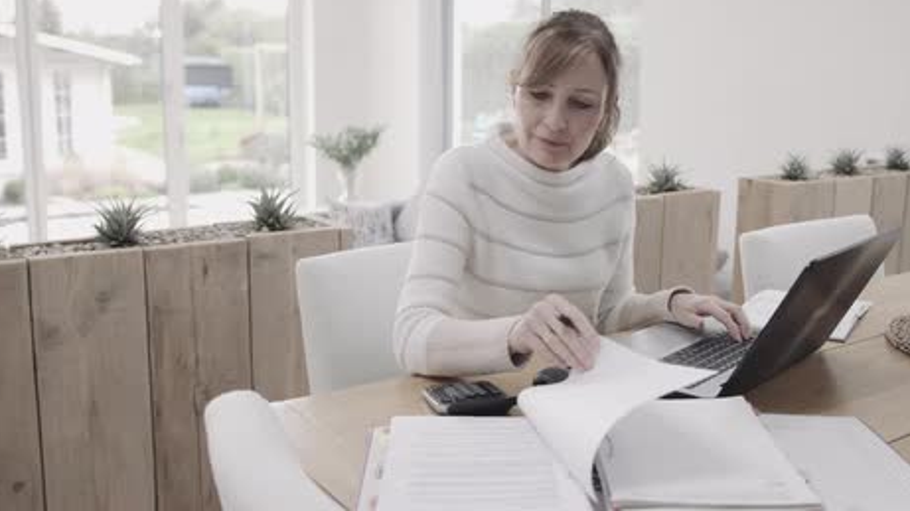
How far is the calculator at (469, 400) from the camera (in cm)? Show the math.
Opposite edges: (424, 397), (515, 398)
Actual size ≈ 10.6 cm
Apparent size = √((515 - 424)² + (398 - 397)²) = 91 px
Focal length ≈ 920 px
Depth = focal length × actual size / apparent size = 920 × 10.6 / 91 = 107.2 cm
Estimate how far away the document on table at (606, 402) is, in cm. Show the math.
Opposite edges: (588, 495), (714, 371)
Actual size ≈ 16.5 cm
Apparent size = √((714 - 588)² + (495 - 371)²) = 177 px
Depth = focal length × actual size / apparent size = 920 × 16.5 / 177 = 85.8 cm
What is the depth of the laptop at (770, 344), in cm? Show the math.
Opposite edges: (626, 344), (897, 232)
Actual size ≈ 37.4 cm
Apparent size = √((897 - 626)² + (344 - 232)²) = 293 px
Depth = focal length × actual size / apparent size = 920 × 37.4 / 293 = 117.4 cm
